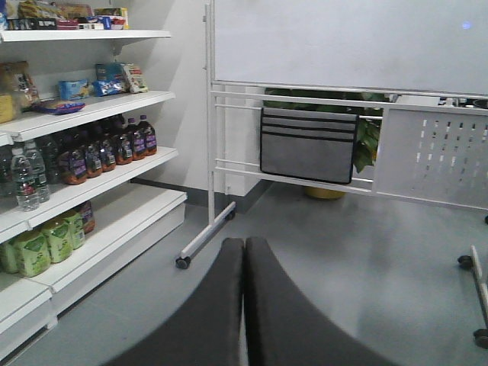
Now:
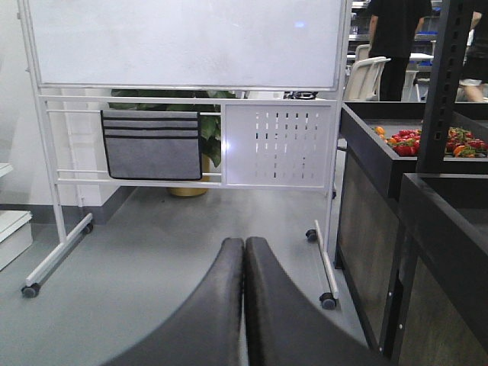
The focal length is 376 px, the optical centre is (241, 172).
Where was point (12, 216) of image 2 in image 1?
[172, 194]
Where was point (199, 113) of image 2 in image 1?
[358, 116]
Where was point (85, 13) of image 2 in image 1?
[262, 15]
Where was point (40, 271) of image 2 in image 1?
[192, 247]
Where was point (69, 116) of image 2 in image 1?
[228, 111]
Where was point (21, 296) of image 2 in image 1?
[175, 265]
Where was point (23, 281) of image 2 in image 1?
[178, 253]
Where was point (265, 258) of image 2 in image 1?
on the gripper
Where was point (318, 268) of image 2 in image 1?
[472, 300]
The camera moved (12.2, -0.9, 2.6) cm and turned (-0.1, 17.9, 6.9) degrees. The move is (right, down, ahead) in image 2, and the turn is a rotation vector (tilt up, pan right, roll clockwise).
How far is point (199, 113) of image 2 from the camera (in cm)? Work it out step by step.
Same point in image 1: (358, 116)
Lens distortion: small
Corrected for the turn = (358, 116) rotated by (0.1, -17.9, -6.9) degrees = (230, 112)
Disparity in x = 230 - 199 = 31 px
Pixels from centre = 230 - 241 = -11 px
Depth = (focal length * move right - pixels from centre * move ahead) / disparity = (376 * 12.2 - (-11) * 2.6) / 31 = (4587.2 - (-28.6)) / 31 = 4615.8 / 31 = 148.9 cm
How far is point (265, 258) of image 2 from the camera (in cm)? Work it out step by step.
Same point in image 1: it moves with the camera, so can't triangulate
Depth by eye ~ 10.0 cm
